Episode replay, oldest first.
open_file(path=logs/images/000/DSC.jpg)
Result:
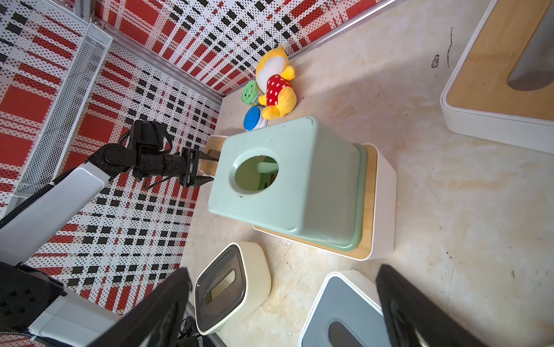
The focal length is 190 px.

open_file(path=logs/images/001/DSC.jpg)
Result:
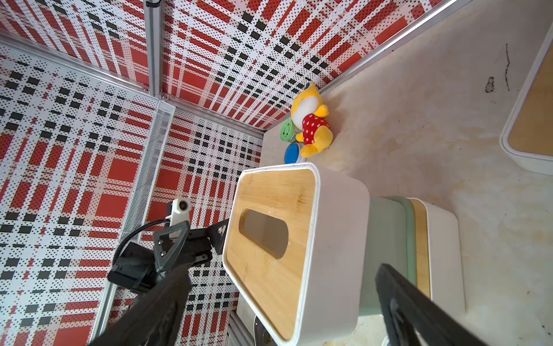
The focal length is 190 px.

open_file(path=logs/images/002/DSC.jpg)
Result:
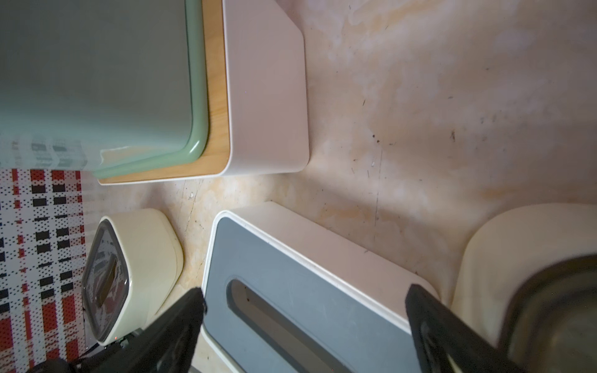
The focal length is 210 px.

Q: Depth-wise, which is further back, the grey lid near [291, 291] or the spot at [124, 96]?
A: The grey lid near [291, 291].
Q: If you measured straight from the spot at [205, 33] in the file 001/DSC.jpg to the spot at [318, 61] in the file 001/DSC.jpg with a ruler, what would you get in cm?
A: Roughly 30.5 cm.
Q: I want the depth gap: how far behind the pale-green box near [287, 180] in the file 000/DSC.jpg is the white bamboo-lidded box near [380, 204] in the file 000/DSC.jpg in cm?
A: Roughly 5.0 cm.
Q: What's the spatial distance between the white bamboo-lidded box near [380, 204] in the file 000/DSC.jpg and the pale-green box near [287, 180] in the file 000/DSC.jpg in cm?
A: Roughly 12.7 cm.
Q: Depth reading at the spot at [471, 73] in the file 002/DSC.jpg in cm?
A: Roughly 13.7 cm.
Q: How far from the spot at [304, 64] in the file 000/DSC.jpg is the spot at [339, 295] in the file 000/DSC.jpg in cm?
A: Roughly 49.8 cm.
